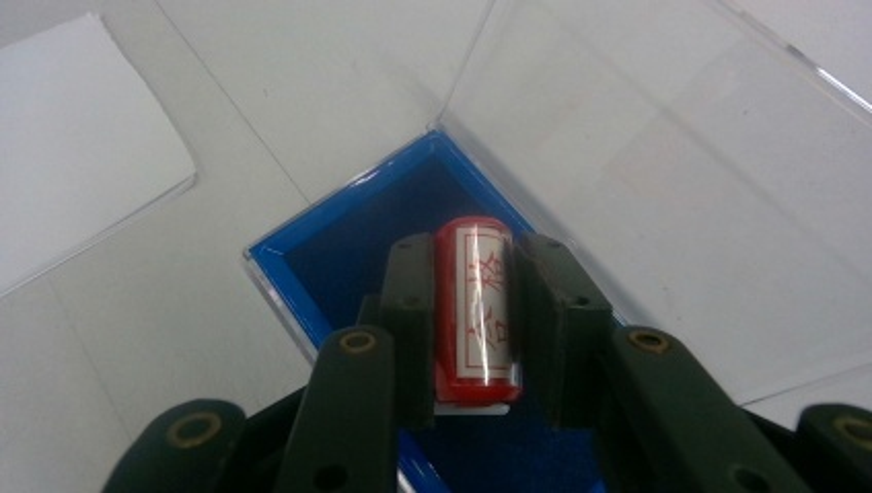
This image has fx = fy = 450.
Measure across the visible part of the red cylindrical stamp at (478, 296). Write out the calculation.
Physical span: about 3.8 cm
Opposite edges: (478, 216), (478, 403)
Span in the image = 403 - 216 = 187 px
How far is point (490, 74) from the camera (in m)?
0.20
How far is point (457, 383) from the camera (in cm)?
8.2
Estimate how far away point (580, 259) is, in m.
0.17
